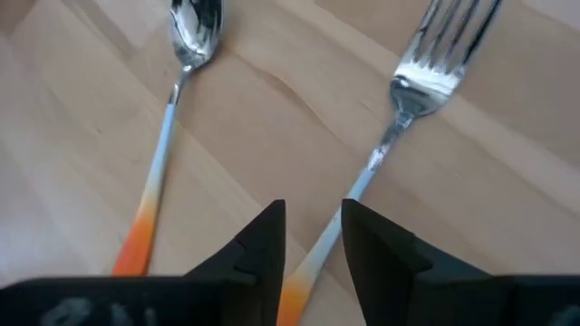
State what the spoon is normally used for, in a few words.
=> scooping and eating food
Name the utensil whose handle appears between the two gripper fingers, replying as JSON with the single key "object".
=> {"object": "fork"}
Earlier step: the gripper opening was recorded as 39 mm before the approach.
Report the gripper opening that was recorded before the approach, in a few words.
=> 39 mm
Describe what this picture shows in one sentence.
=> A spoon and a fork with pale blue and orange handles lie on a light wooden surface, with black gripper fingers at the bottom edge.
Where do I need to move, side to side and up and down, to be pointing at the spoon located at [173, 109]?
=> Left 7 cm / up 3 cm.
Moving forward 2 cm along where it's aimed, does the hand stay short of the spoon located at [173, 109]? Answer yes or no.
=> Yes.
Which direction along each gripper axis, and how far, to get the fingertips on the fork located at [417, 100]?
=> Right 4 cm / up 4 cm / forward 2 cm.
